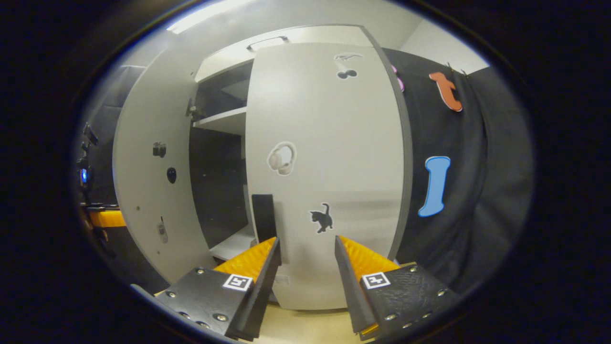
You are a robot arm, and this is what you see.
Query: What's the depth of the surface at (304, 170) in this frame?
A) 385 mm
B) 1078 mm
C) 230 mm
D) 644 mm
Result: C) 230 mm
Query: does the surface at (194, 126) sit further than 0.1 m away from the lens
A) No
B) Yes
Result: B) Yes
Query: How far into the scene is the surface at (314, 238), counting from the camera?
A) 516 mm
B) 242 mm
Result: B) 242 mm
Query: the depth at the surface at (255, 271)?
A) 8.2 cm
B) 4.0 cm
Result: A) 8.2 cm
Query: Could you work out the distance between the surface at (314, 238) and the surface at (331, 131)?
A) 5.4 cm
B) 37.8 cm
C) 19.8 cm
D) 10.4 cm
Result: C) 19.8 cm
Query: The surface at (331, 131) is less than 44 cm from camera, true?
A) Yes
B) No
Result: A) Yes
